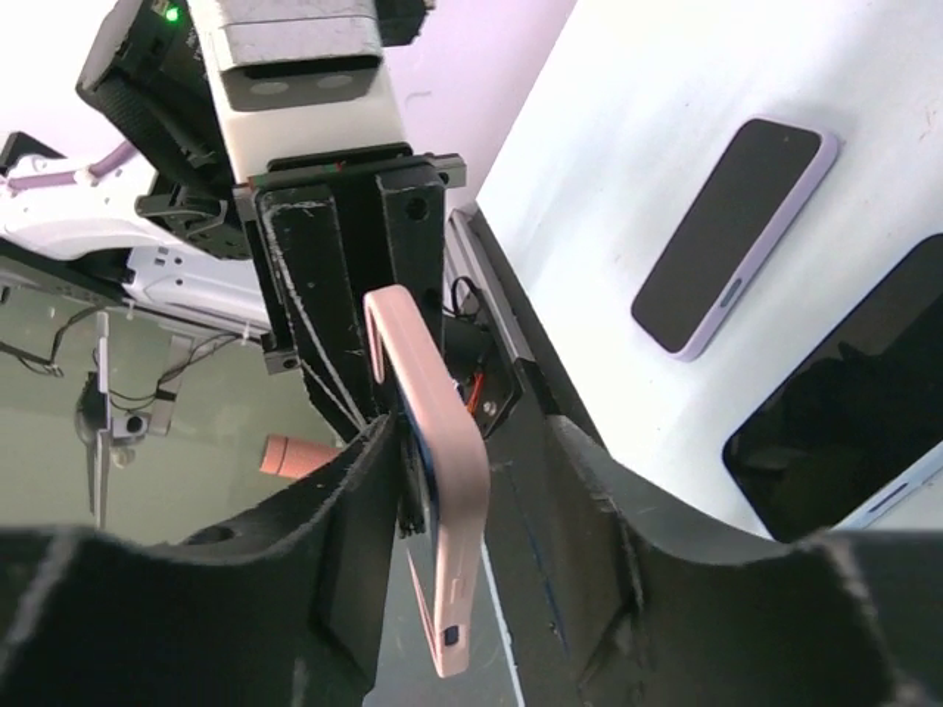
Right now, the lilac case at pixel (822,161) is 11 inches from the gripper tips.
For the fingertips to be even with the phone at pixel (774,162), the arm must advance 8 inches.
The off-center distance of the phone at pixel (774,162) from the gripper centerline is 7 inches to the right.
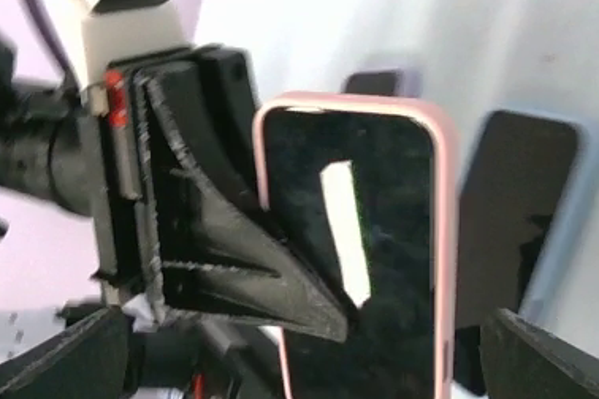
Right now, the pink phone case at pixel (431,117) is 3 inches from the gripper tips.
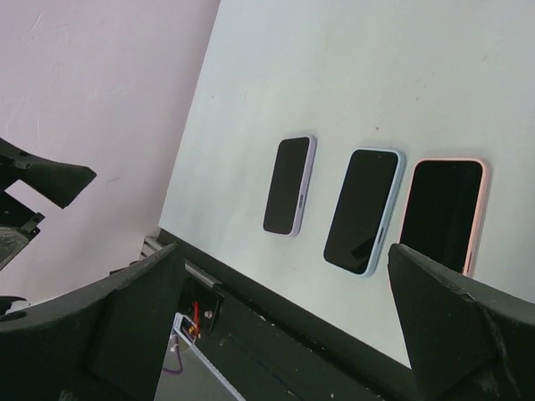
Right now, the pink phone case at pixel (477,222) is 10 inches from the gripper tips.
